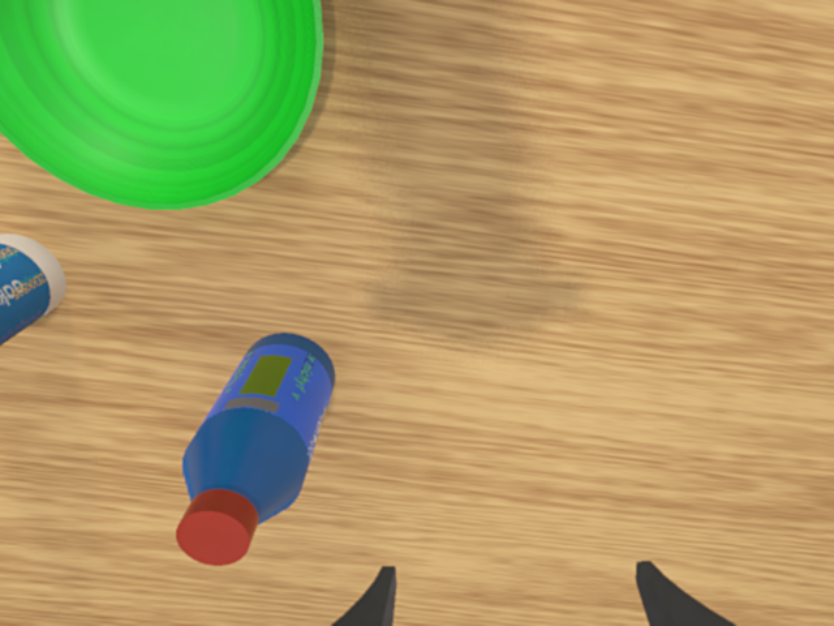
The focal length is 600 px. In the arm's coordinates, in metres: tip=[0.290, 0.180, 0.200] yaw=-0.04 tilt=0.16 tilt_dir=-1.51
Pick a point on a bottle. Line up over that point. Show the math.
Bottle: pixel (254, 446)
Where the gripper would land: (474, 258)
Offset right in the image ≈ -0.103 m
Offset up in the image ≈ -0.050 m
Image right, in the arm's axes = (cos(yaw), sin(yaw)) = (cos(-0.04), sin(-0.04)) = (0.999, -0.040)
Image up, in the arm's axes = (-sin(yaw), cos(yaw)) = (0.040, 0.999)
Move = offset right · image right + offset up · image up = -0.103 · (0.999, -0.040) + (-0.050) · (0.040, 0.999) = (-0.105, -0.046) m
Goal = tip + move = (0.290, 0.180) + (-0.105, -0.046) = (0.185, 0.134) m
Length of the move = √((-0.105)² + (-0.046)²) = 0.115 m
Lined up already (within 0.02 m)? 0.115 ≥ 0.02, so no
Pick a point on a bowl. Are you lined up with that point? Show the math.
Bowl: pixel (141, 89)
Where the gripper would land: (474, 258)
Offset right in the image ≈ -0.163 m
Offset up in the image ≈ 0.095 m
Image right, in the arm's axes = (cos(yaw), sin(yaw)) = (cos(-0.04), sin(-0.04)) = (0.999, -0.040)
Image up, in the arm's axes = (-sin(yaw), cos(yaw)) = (0.040, 0.999)
Move = offset right · image right + offset up · image up = -0.163 · (0.999, -0.040) + 0.095 · (0.040, 0.999) = (-0.159, 0.101) m
Goal = tip + move = (0.290, 0.180) + (-0.159, 0.101) = (0.131, 0.281) m
Length of the move = √((-0.159)² + 0.101²) = 0.188 m
Lined up (within 0.02 m)? 0.188 ≥ 0.02, so no
